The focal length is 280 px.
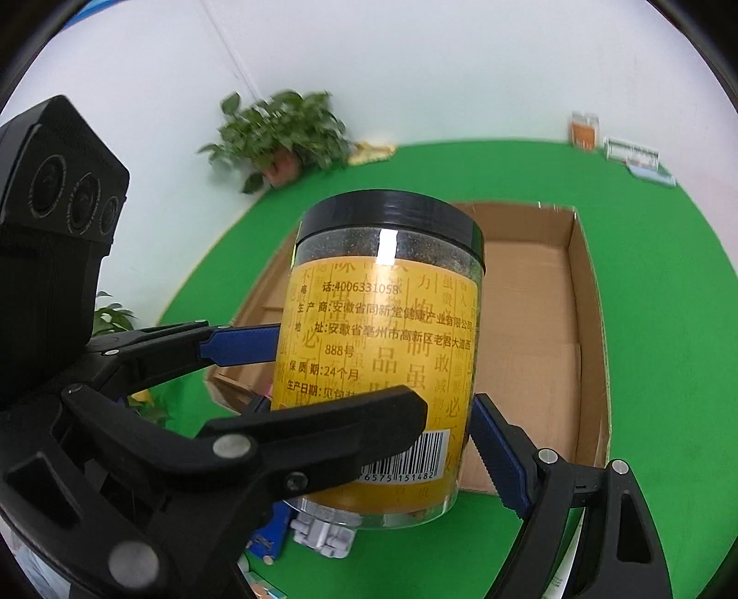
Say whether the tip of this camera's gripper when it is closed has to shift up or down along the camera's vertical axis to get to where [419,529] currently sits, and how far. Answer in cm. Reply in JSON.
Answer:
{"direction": "down", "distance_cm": 13.8}

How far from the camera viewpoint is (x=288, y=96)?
618mm

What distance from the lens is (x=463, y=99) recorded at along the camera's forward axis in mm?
574

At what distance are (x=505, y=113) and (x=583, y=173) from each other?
29.7cm

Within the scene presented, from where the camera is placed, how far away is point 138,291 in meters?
0.633

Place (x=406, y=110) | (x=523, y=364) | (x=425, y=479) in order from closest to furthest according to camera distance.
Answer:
1. (x=425, y=479)
2. (x=523, y=364)
3. (x=406, y=110)

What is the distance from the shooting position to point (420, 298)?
3.41 inches

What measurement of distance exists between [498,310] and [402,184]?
1.296 ft

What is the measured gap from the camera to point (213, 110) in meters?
0.614

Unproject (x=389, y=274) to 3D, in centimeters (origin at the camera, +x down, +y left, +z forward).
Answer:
(-1.3, -0.6, 8.6)

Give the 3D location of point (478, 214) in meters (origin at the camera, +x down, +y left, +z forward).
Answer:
(-0.143, -0.148, 0.349)

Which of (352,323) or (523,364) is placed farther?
(523,364)

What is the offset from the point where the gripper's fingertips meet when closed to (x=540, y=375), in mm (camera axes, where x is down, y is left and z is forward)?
(20, -170, 114)

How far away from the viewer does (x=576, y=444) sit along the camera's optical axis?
19.1 cm

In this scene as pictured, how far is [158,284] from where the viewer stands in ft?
2.249

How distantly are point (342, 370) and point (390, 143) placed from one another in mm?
900

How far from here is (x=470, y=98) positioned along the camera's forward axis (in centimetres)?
56.4

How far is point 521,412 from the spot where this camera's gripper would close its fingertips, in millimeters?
182

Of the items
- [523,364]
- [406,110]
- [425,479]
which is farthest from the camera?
[406,110]

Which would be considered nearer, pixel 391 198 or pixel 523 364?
pixel 391 198

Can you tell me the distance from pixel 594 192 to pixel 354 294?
0.573 meters

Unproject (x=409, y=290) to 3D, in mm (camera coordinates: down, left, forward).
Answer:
(-9, -12, 86)

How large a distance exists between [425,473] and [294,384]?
0.173ft

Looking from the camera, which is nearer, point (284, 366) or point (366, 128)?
point (284, 366)

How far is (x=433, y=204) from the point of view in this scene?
9.1 cm

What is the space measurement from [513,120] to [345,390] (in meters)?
0.845

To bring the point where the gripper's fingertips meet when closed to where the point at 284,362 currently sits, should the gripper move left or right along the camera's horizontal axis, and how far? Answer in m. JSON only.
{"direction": "left", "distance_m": 0.031}
